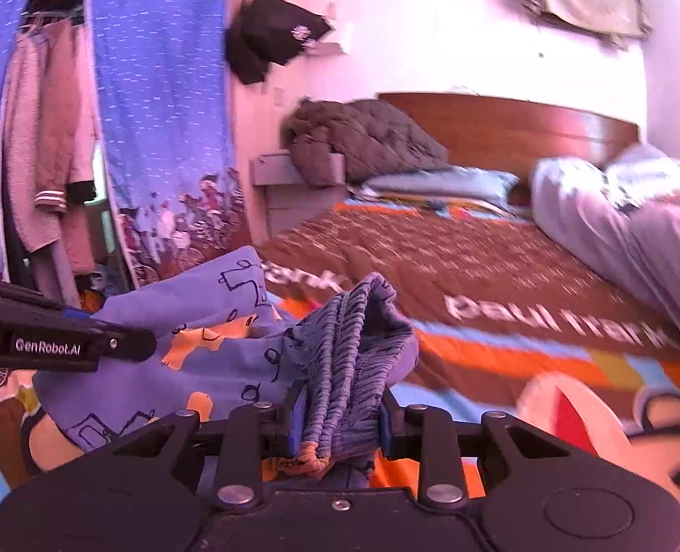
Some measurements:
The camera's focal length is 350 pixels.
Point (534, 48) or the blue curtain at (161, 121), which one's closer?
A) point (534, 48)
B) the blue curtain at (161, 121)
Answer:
B
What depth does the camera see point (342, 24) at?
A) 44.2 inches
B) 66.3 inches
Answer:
B
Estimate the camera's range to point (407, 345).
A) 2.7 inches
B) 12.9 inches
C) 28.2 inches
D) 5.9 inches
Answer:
D
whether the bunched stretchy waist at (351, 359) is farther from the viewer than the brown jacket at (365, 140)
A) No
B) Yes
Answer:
A
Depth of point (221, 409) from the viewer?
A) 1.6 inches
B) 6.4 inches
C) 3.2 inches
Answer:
B
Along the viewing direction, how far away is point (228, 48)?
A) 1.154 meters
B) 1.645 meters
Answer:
A
